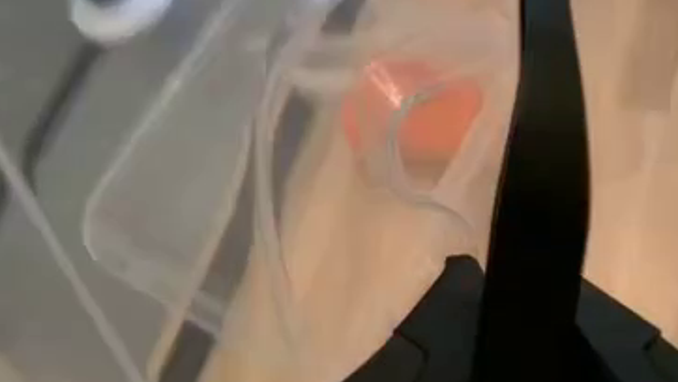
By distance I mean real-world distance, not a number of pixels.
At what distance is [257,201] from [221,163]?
56mm

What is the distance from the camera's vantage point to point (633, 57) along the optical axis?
444mm

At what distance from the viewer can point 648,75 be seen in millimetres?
435

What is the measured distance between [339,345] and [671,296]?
0.230 metres

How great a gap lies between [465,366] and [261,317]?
41.0 centimetres

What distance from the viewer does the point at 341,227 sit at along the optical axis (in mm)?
470

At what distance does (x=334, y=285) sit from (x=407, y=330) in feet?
1.253

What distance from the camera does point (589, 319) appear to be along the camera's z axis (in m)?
0.074

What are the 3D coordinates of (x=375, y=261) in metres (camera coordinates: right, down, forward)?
(0.028, 0.052, 0.449)

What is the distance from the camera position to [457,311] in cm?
8.0

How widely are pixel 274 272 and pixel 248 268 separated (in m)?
0.023

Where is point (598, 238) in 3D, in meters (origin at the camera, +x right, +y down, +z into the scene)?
(0.182, 0.034, 0.403)

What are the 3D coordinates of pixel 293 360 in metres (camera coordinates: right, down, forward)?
(-0.031, 0.120, 0.442)

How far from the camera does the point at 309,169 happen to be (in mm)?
498

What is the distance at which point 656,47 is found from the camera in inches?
17.37

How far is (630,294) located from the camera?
0.382m

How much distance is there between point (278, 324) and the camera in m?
0.457

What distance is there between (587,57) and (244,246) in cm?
30.9
